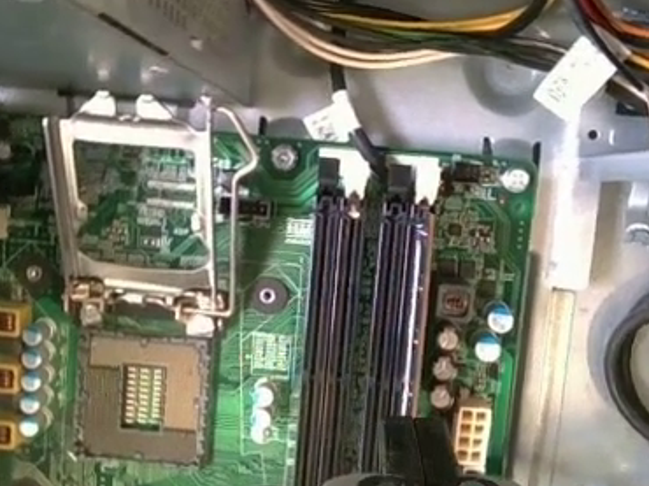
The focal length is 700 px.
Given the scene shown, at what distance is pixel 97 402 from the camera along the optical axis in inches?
8.88

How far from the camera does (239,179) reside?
0.199 metres

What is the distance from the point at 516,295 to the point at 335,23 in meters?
0.100

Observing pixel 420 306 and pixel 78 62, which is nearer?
pixel 78 62

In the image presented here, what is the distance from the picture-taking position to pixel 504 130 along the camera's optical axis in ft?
0.726

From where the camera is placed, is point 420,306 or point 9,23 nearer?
point 9,23

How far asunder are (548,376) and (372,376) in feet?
0.208

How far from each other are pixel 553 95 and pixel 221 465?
6.09 inches

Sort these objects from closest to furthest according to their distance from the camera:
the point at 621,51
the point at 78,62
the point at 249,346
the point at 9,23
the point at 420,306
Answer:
the point at 9,23, the point at 78,62, the point at 621,51, the point at 420,306, the point at 249,346

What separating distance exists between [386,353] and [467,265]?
37 mm

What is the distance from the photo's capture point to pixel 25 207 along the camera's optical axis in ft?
0.734

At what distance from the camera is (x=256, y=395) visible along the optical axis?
21.9cm

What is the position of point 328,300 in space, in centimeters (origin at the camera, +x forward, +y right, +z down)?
(21.4, 0.2, 1.8)

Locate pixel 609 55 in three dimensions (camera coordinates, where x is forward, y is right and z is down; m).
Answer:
(0.171, 0.072, -0.047)

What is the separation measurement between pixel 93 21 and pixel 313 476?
0.526 feet

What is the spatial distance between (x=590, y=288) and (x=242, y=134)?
12.6 centimetres

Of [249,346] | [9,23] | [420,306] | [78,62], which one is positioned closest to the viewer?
[9,23]

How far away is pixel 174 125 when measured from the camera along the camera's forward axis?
0.632ft

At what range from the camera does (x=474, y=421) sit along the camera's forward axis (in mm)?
209

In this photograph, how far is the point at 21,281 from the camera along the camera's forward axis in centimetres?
22.6

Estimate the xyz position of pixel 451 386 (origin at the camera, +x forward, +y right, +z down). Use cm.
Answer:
(21.5, 4.0, 4.5)

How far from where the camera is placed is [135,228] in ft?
0.728

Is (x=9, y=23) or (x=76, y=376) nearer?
(x=9, y=23)
